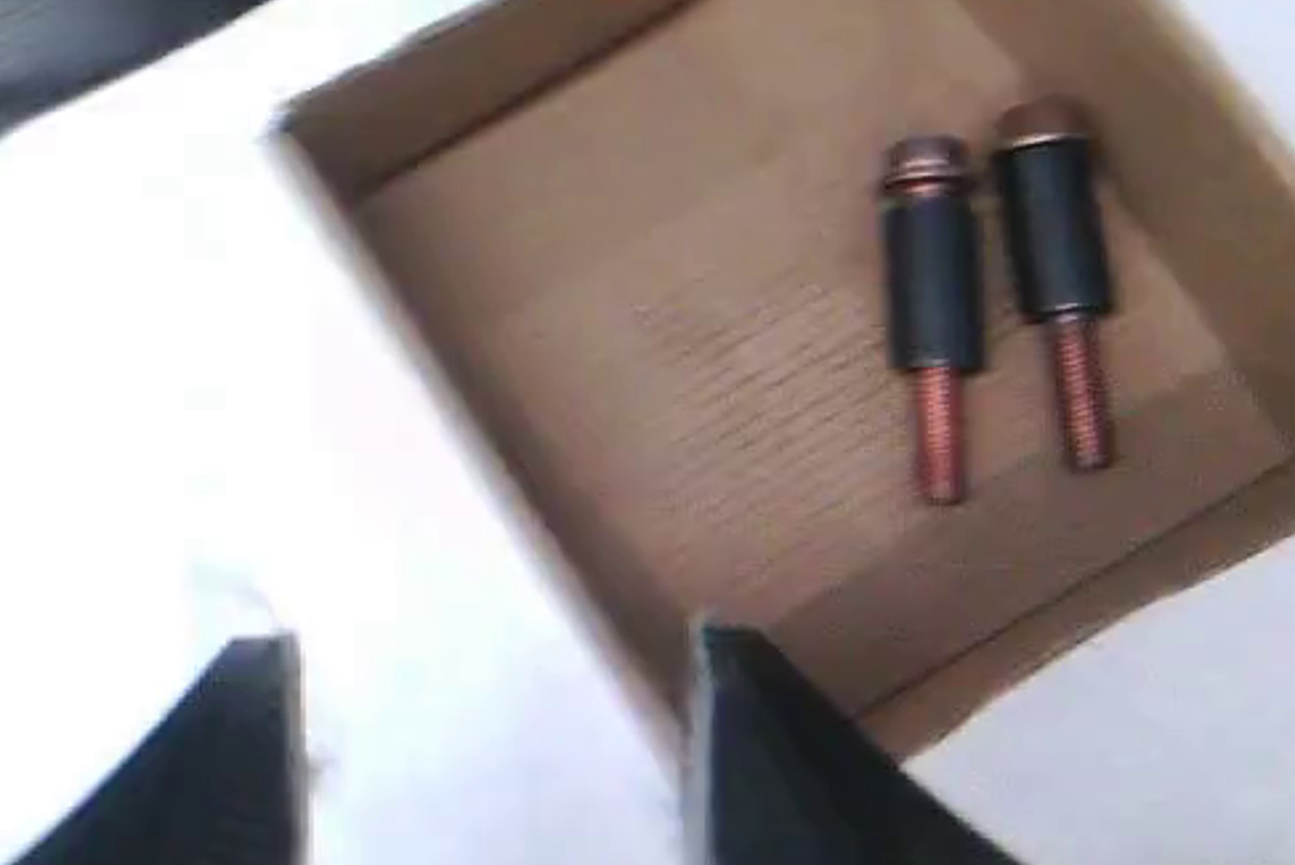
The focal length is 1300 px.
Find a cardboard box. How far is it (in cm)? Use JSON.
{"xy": [607, 184], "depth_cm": 29.1}
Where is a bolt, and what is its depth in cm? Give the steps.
Pixel: (1046, 158)
Opposite edges: (1035, 102), (1088, 470)
Size in pixels = √((1088 - 1035)² + (470 - 102)²) = 372 px
Actual size ≈ 7.9 cm
Depth = focal length · actual size / size in pixels = 1300 · 7.9 / 372 = 27.6 cm
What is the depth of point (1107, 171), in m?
0.281
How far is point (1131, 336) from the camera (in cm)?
27.8
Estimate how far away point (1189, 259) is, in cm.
27.4
